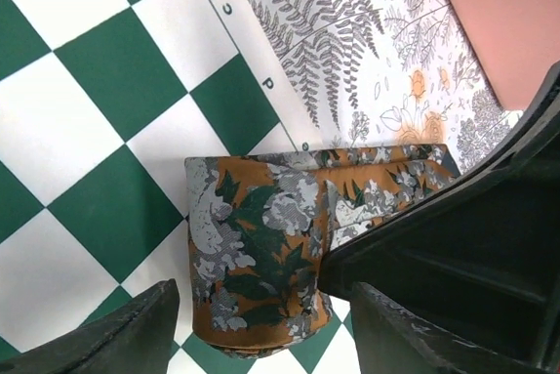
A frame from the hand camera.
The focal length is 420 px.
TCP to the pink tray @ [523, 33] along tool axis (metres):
0.257
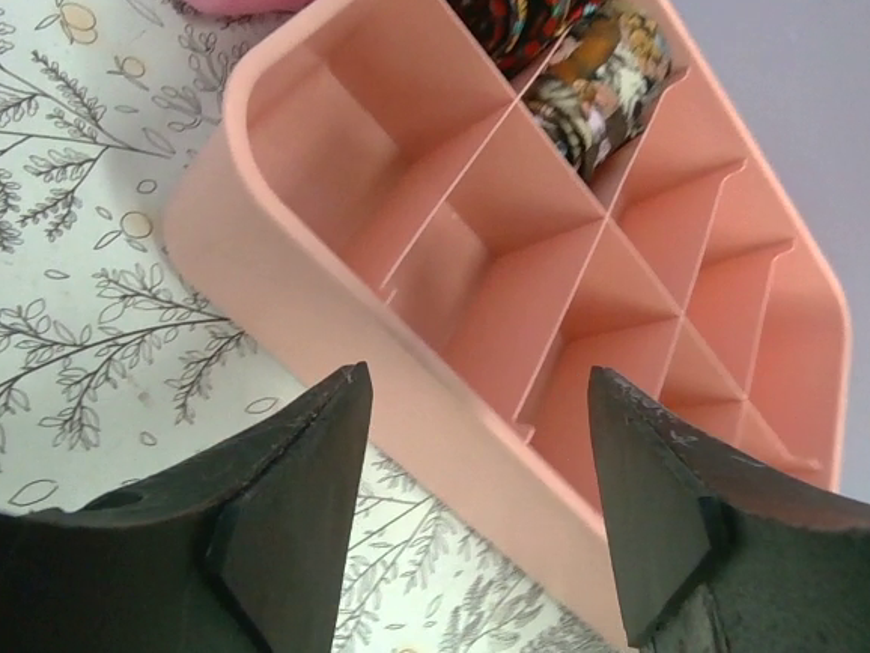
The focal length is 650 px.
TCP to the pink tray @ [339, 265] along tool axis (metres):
0.021
